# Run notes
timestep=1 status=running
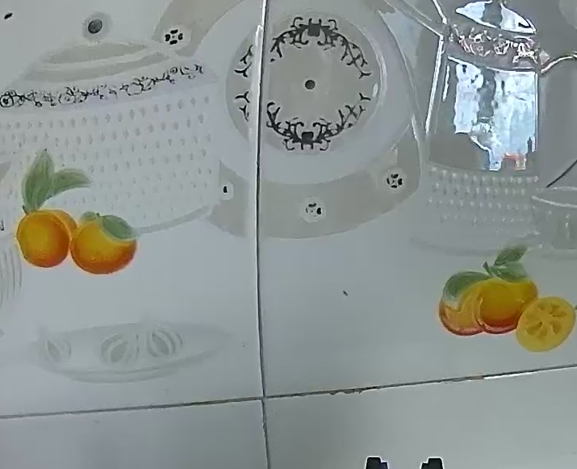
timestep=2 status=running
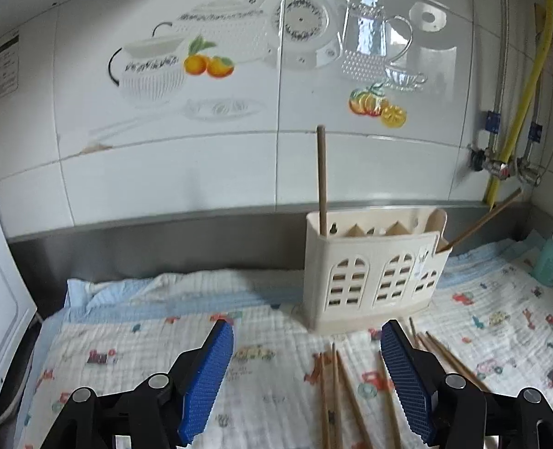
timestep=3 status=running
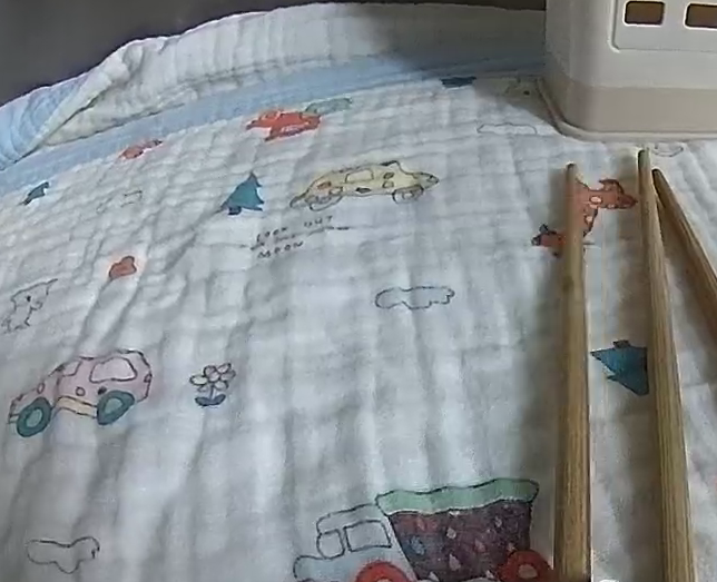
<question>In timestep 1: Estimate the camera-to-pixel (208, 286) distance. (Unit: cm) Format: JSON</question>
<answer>{"answer_cm": 24.7}</answer>
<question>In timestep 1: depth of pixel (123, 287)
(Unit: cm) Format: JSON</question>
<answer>{"answer_cm": 24.1}</answer>
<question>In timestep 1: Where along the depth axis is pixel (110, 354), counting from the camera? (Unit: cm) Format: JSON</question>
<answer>{"answer_cm": 24.7}</answer>
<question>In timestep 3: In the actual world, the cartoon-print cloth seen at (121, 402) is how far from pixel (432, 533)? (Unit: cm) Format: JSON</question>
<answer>{"answer_cm": 9.8}</answer>
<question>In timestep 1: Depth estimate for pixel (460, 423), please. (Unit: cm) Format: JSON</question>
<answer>{"answer_cm": 28.3}</answer>
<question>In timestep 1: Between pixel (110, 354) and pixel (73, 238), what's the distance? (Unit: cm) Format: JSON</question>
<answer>{"answer_cm": 6.3}</answer>
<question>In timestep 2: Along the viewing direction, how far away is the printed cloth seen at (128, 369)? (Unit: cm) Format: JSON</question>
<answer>{"answer_cm": 27.6}</answer>
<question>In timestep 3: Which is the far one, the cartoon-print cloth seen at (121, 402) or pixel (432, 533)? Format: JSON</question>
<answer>{"answer": "cartoon-print cloth seen at (121, 402)"}</answer>
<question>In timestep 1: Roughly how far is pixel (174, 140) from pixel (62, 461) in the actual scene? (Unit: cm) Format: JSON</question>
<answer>{"answer_cm": 19.2}</answer>
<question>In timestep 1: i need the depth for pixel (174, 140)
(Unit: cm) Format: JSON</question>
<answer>{"answer_cm": 23.0}</answer>
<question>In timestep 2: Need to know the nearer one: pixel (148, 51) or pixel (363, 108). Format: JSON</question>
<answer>{"answer": "pixel (148, 51)"}</answer>
